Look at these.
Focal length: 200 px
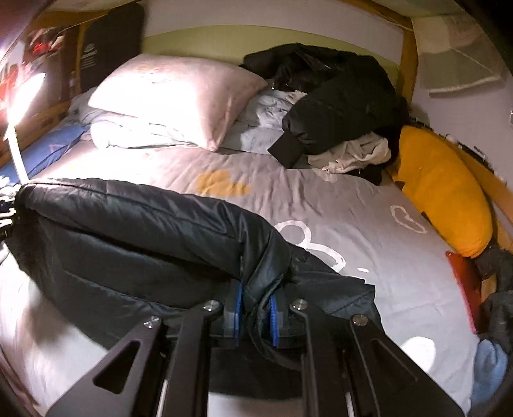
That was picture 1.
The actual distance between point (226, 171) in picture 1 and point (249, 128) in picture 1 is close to 24.2 centimetres.
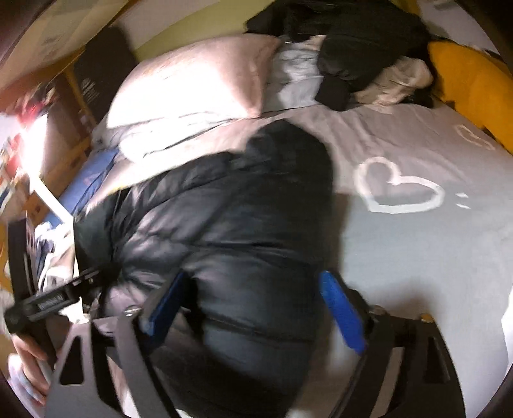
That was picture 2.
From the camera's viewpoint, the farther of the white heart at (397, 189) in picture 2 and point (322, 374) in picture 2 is the white heart at (397, 189) in picture 2.
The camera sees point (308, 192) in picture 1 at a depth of 46.6 centimetres.
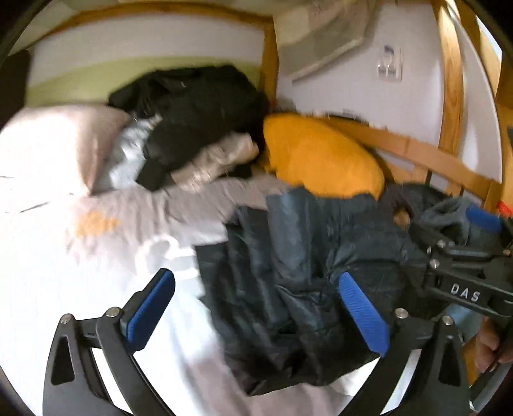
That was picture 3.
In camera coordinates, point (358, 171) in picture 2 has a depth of 25.8 centimetres.
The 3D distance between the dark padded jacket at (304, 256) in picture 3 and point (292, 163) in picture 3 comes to 56.4 centimetres.
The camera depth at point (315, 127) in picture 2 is 39.8 centimetres.
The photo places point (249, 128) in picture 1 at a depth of 65.1 centimetres.
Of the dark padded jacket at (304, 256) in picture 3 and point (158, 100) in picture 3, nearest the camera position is the dark padded jacket at (304, 256) in picture 3.
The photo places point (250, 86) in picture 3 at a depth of 88.1 centimetres.
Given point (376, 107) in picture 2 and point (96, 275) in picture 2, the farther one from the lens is point (376, 107) in picture 2.
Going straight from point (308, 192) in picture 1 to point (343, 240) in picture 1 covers 16.6 centimetres.
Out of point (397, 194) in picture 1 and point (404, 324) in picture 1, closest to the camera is point (404, 324) in picture 1.
